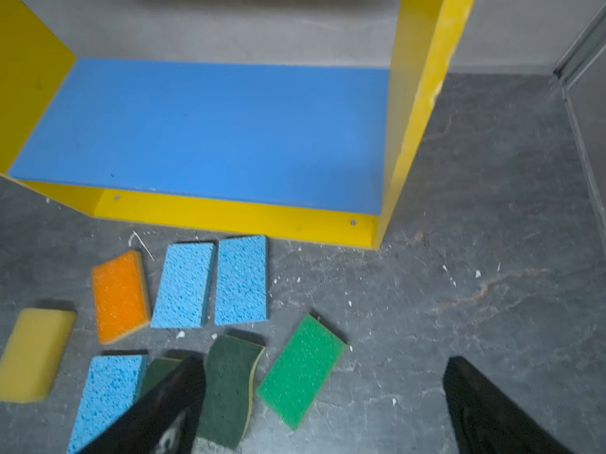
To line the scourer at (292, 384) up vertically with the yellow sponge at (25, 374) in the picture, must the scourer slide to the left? Yes
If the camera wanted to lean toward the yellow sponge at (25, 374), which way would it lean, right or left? Left
